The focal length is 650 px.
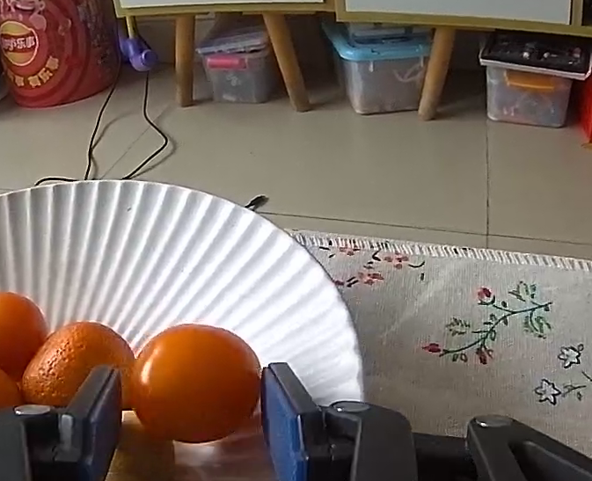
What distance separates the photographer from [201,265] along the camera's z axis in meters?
0.222

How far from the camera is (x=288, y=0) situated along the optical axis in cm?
100.0

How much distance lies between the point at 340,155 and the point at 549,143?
351 mm

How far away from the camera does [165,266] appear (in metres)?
0.228

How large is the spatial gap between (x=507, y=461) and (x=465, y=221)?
0.822 meters

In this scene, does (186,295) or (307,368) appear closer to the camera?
(307,368)

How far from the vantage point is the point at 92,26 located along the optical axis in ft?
4.011

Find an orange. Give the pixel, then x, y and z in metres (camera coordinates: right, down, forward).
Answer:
[197,379], at (-0.020, 0.029, 0.136)

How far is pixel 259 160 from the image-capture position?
40.58 inches

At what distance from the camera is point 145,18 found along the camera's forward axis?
42.46 inches

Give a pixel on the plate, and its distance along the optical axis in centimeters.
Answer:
[157,246], 23.2 centimeters

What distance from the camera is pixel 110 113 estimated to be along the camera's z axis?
1.188m

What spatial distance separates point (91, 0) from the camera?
3.938 ft

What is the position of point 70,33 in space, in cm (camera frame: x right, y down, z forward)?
(-43.6, -41.1, 119.5)

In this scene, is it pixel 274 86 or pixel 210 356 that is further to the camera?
pixel 274 86

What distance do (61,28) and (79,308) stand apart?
3.655ft

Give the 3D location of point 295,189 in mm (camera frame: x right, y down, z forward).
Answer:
(-1, -75, 964)

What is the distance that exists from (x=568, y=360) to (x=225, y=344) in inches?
5.50

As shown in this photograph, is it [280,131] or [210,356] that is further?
[280,131]
